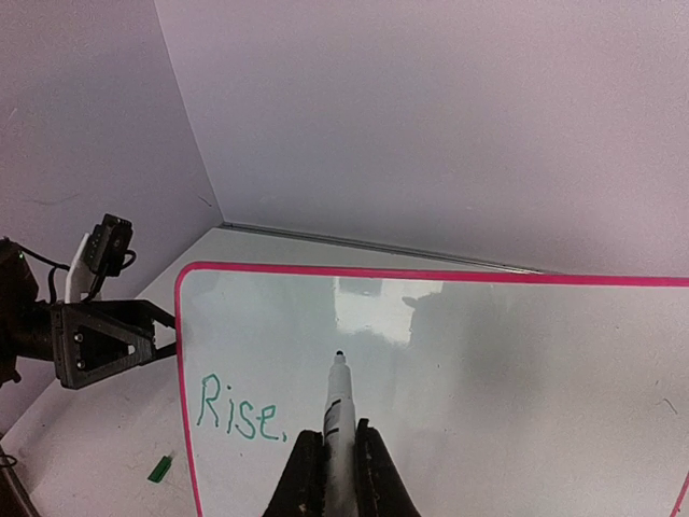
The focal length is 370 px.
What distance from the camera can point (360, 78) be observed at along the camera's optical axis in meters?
0.565

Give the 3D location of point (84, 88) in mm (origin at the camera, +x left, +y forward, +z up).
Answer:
(491, 561, 335)

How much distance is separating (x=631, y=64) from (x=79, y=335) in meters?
0.686

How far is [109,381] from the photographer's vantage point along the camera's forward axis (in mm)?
546

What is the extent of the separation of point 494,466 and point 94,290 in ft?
1.156

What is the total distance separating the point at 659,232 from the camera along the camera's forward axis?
1.478 ft

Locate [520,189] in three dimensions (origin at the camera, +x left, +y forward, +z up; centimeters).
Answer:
(-30.1, 55.1, 11.6)

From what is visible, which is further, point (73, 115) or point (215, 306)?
point (73, 115)

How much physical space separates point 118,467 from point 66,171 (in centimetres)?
53.2

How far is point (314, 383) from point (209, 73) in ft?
2.351

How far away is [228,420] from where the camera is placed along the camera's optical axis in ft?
0.829

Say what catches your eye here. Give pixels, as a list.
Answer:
- white marker (337,404)

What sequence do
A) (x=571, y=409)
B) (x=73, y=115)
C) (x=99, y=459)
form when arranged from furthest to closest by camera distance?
1. (x=73, y=115)
2. (x=99, y=459)
3. (x=571, y=409)

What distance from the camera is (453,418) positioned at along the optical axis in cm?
21.4

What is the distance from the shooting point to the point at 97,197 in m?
0.646

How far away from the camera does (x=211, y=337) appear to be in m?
0.251

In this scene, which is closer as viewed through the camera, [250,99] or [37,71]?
[37,71]

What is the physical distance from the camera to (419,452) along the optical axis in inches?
8.69
